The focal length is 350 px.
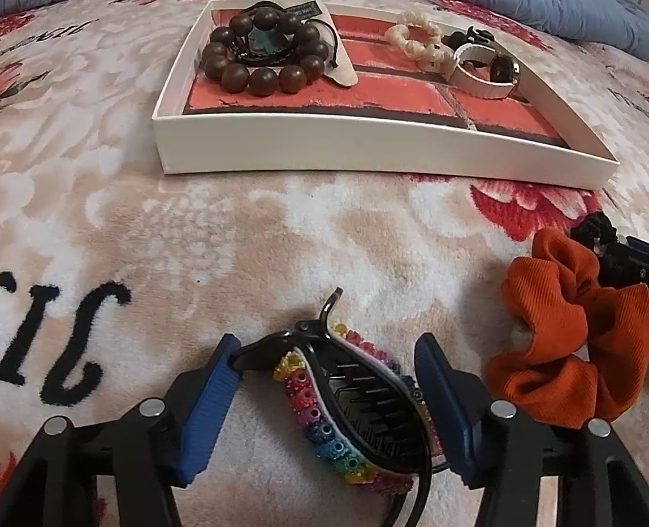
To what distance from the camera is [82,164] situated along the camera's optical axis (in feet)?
0.539

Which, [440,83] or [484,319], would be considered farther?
[440,83]

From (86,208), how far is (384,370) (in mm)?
160

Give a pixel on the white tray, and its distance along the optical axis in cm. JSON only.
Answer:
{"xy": [372, 142], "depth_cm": 16.6}

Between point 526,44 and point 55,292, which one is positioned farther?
point 526,44

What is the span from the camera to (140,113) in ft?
0.640

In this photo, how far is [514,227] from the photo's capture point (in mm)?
181

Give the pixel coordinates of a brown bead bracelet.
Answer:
(259, 52)

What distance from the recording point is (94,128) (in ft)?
0.603

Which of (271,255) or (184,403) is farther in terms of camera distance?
(271,255)

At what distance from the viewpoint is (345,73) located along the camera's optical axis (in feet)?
0.763

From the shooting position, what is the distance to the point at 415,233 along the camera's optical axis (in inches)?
6.63

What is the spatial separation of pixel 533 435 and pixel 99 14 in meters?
0.654

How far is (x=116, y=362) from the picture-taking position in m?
0.112

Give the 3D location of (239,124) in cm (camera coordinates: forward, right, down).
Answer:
(14.5, -3.8, -6.2)

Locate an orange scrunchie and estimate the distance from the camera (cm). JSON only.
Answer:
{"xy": [576, 335], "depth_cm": 10.2}

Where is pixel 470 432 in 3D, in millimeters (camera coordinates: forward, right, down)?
(67, 33, 38)

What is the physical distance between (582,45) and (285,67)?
3.321 feet

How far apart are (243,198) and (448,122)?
0.530 ft

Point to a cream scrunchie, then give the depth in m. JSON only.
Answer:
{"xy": [416, 41], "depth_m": 0.268}

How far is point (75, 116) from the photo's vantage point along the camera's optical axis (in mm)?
191
